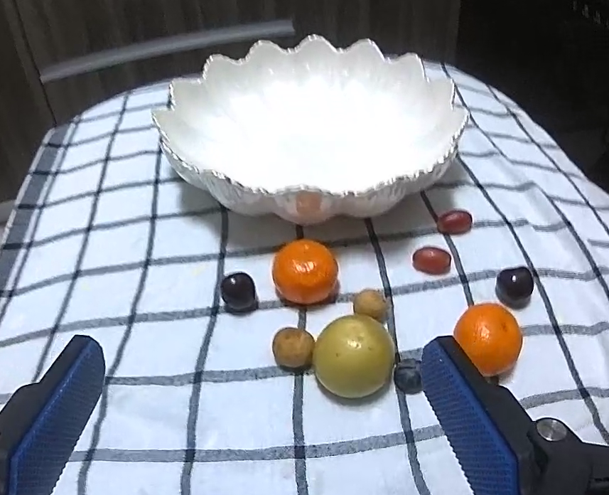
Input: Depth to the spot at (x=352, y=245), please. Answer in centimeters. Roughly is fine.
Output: ~34 centimeters
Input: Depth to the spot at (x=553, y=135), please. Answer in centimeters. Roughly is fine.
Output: ~71 centimeters
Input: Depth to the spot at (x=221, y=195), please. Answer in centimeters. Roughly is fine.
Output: ~31 centimeters
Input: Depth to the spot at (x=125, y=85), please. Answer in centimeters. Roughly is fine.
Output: ~87 centimeters
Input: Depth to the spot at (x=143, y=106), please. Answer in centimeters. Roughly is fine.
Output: ~51 centimeters
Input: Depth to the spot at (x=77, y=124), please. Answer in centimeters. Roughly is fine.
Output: ~48 centimeters
